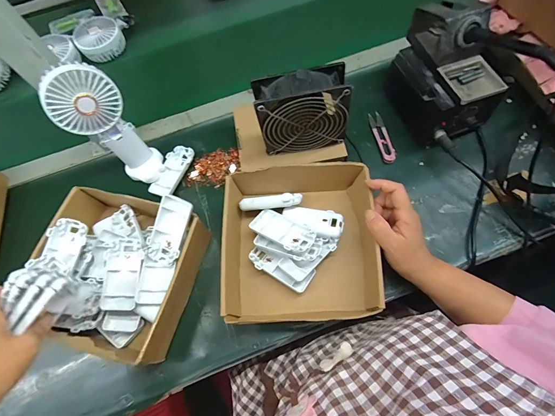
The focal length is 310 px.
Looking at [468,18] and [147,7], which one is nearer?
[468,18]

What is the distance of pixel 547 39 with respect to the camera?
1.768 feet

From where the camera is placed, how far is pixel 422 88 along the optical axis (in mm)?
464

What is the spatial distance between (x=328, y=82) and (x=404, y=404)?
0.346 metres

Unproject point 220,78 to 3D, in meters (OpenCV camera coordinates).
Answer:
(-0.132, -0.302, 0.735)

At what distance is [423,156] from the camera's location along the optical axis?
507mm

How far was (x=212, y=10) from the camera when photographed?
2.346ft

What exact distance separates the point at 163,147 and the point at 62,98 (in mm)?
173

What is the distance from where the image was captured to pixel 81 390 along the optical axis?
0.413 metres

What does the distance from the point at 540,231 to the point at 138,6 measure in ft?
2.889

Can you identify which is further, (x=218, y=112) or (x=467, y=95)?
(x=218, y=112)

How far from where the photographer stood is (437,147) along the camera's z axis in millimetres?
488

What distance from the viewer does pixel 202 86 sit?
0.744 metres

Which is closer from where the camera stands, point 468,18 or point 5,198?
point 468,18

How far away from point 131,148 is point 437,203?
1.603 feet

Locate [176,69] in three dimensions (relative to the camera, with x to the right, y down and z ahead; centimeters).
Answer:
(-22.9, -31.3, 72.1)

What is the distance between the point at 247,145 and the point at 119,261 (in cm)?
24.8

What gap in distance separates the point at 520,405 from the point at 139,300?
0.413 m

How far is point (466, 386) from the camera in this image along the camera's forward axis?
0.765 feet

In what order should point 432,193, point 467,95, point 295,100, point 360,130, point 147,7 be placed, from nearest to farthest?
point 295,100 → point 467,95 → point 432,193 → point 360,130 → point 147,7

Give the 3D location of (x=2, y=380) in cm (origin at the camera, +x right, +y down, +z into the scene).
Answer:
(-24.3, 15.3, 28.0)

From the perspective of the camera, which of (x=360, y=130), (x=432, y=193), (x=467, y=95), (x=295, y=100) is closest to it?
(x=295, y=100)

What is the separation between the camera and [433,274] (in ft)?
1.270
